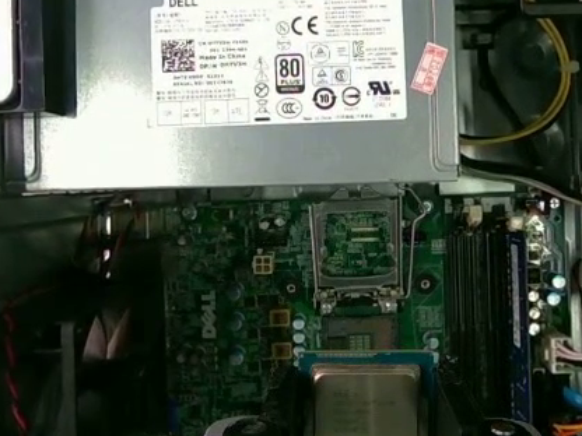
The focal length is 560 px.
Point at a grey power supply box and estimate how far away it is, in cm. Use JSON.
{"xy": [251, 51], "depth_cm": 17.0}
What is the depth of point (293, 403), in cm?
13.6
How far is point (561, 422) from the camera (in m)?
0.282
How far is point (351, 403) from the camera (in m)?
0.146
